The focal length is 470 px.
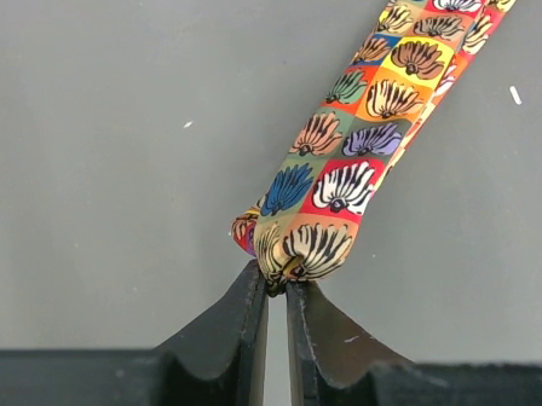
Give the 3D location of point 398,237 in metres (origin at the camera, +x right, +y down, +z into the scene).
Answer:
(0.055, 0.015, 0.207)

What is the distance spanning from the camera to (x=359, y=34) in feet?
0.688

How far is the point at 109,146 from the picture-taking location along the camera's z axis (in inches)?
8.55

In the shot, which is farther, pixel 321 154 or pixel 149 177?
pixel 149 177

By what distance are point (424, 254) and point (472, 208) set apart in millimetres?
29

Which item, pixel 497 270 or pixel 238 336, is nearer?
pixel 238 336

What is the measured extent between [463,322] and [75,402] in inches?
7.93

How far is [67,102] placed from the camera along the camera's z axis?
219 mm

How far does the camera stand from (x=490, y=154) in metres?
0.205

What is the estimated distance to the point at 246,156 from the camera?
0.698 ft

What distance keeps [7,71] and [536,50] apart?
9.39 inches

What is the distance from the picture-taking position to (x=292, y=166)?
0.508 ft

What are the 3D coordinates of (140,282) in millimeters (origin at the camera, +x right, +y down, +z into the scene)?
(-60, 36, 215)

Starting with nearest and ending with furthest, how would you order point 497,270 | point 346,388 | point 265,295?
point 346,388, point 265,295, point 497,270

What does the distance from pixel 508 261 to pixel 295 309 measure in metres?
0.140

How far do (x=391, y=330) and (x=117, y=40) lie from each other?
180 mm

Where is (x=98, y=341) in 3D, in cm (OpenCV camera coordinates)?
(-8.0, 6.4, 21.7)

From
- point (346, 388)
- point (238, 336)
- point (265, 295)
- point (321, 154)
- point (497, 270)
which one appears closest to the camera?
point (346, 388)

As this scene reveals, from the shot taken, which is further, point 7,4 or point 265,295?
point 7,4

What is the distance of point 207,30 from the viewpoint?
215 millimetres

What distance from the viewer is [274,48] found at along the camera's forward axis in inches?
8.37

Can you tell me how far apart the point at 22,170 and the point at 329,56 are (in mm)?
151

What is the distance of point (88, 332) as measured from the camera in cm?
21.7
